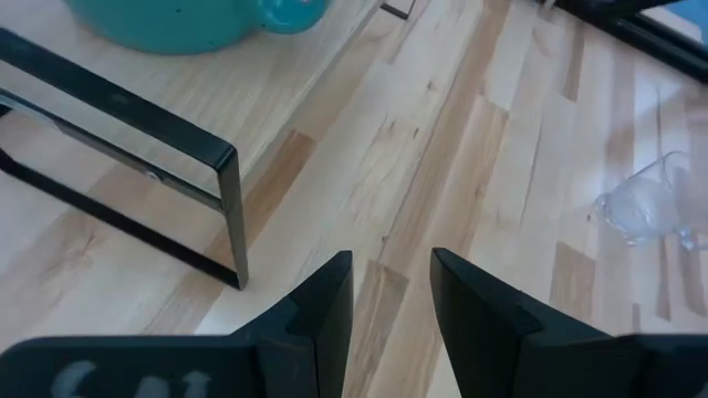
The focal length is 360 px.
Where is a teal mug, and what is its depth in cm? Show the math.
Pixel: (168, 27)
Opposite edges: (90, 27), (310, 27)
Apparent size = 310 - 90 = 220 px
Actual size ≈ 10.1 cm
Depth = focal length · actual size / apparent size = 360 · 10.1 / 220 = 16.5 cm
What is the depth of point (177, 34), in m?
0.163
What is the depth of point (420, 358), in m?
0.286
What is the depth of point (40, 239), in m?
0.255
